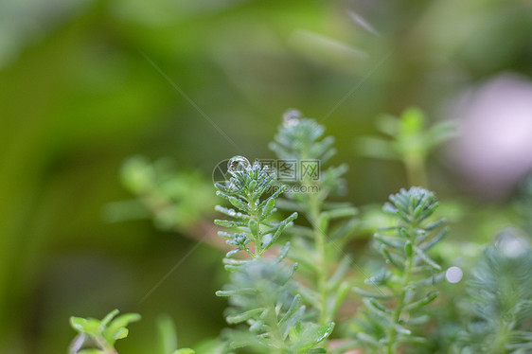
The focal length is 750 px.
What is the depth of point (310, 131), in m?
0.19
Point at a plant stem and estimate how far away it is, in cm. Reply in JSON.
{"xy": [321, 257], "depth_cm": 20.1}
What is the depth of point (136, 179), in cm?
29.4
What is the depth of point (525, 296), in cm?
17.9
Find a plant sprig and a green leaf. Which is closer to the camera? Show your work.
Plant sprig: at (317, 212), depth ≈ 20.1 cm
Green leaf: at (422, 301), depth ≈ 17.8 cm
Depths: 17.8 < 20.1
Answer: green leaf
